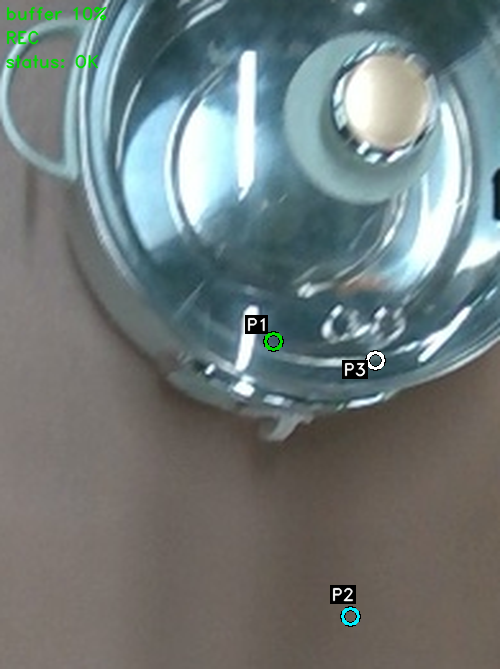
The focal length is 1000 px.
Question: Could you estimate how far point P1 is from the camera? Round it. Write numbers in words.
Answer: forty-seven centimetres

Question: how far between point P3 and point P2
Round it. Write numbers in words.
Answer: twenty centimetres

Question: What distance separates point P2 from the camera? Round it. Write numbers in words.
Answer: fifty-nine centimetres

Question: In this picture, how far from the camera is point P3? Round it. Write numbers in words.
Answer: forty-eight centimetres

